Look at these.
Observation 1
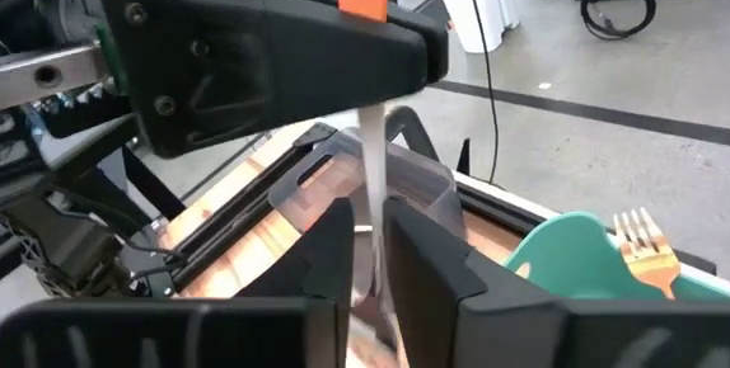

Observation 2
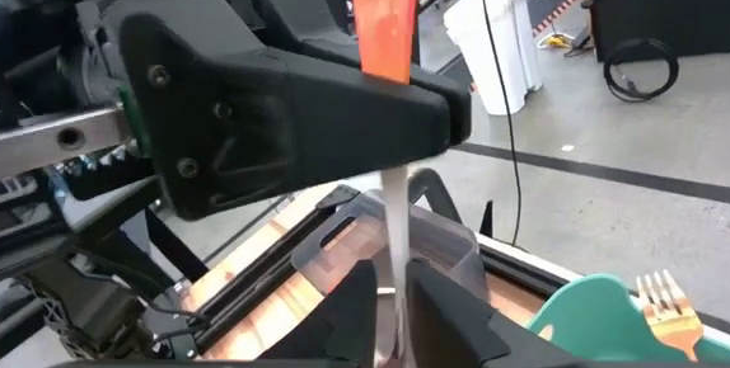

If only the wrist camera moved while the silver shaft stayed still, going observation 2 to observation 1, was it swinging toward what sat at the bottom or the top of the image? the bottom
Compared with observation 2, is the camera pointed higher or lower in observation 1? lower
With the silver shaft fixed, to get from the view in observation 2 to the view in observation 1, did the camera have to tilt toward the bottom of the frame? yes
